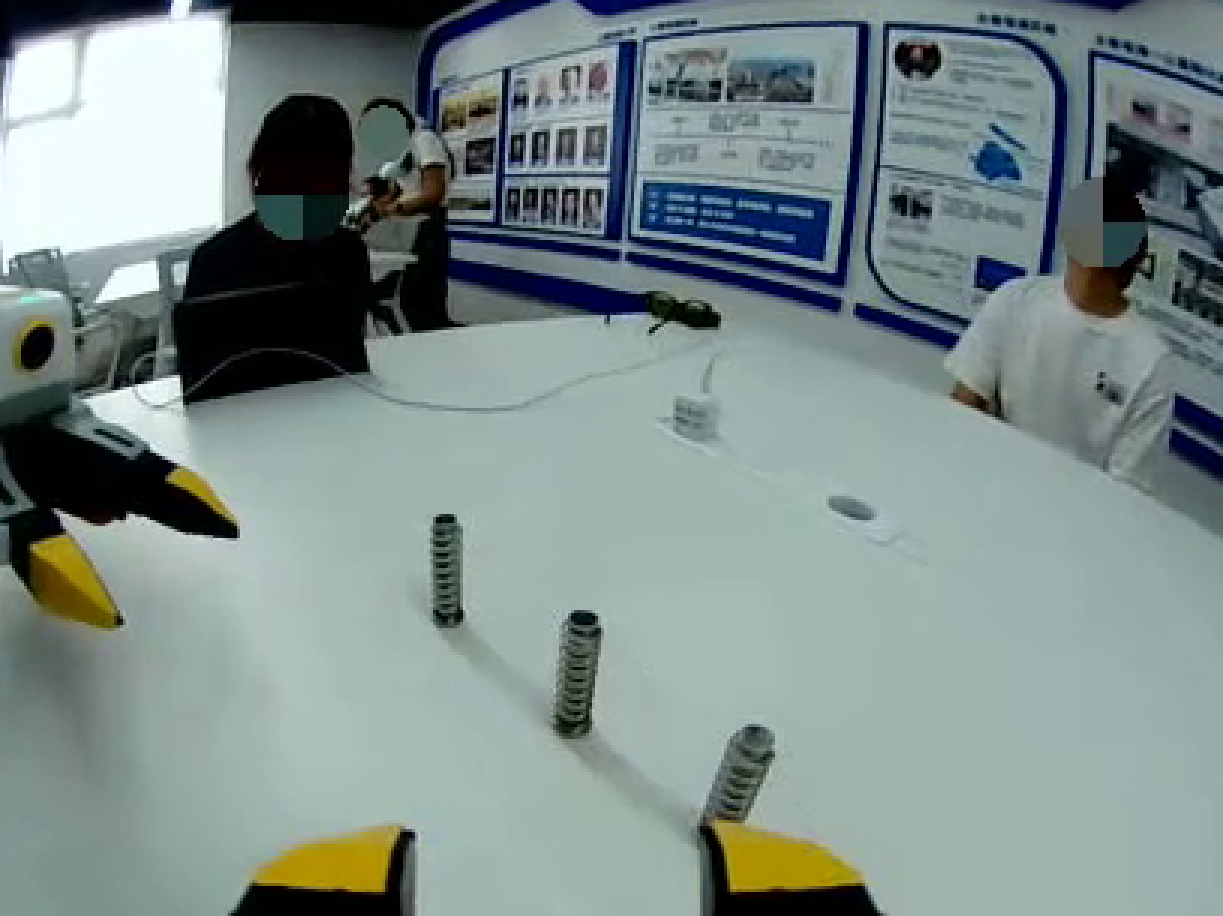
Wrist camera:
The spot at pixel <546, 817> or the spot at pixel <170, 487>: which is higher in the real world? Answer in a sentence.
Of the spot at pixel <546, 817> and the spot at pixel <170, 487>, the spot at pixel <170, 487> is higher.
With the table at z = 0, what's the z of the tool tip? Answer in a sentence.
To bring its tips level with the table, the hand must descend 8.5 cm.
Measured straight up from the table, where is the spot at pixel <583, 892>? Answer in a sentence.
The spot at pixel <583, 892> is 0.0 cm above the table.
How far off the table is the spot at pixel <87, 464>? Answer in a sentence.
Relative to the table, the height of the spot at pixel <87, 464> is 9.1 cm.
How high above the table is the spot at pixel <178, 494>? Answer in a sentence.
Relative to the table, the height of the spot at pixel <178, 494> is 7.1 cm.
